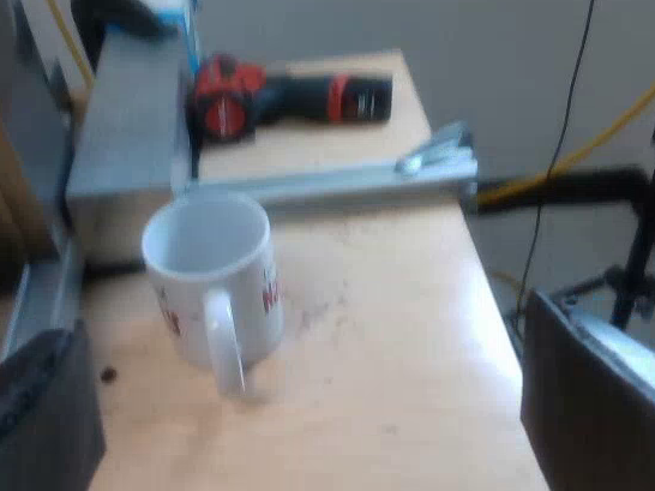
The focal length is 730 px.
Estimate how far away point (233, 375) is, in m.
0.425
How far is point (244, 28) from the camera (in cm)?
124.9
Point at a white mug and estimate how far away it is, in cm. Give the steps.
Position in the image: (206, 245)
Edges: (159, 301), (276, 284)
Span in pixels = √((276 − 159)² + (301 − 284)²) = 118 px
True span ≈ 7.5 cm
Distance from the camera = focal length × true span ÷ span in pixels = 730 × 7.5 ÷ 118 = 46.4 cm
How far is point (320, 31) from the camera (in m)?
1.264
